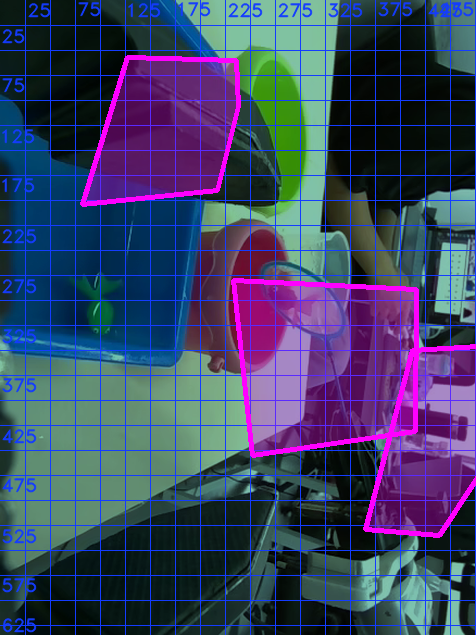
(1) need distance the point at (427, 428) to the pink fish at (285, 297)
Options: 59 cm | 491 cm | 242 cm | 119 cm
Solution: 119 cm
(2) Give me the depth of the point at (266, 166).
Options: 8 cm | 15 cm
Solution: 8 cm
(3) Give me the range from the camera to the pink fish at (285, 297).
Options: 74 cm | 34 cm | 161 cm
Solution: 34 cm
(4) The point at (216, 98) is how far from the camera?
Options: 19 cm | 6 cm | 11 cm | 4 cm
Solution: 6 cm
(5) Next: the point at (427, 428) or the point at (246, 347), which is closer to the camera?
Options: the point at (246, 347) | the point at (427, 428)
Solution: the point at (246, 347)
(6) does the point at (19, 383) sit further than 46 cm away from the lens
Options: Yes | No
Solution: No
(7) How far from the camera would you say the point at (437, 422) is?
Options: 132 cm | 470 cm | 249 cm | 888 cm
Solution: 132 cm
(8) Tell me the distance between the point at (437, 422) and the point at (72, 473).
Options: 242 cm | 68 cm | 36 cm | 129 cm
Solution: 129 cm
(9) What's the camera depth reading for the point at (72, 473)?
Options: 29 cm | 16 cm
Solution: 29 cm
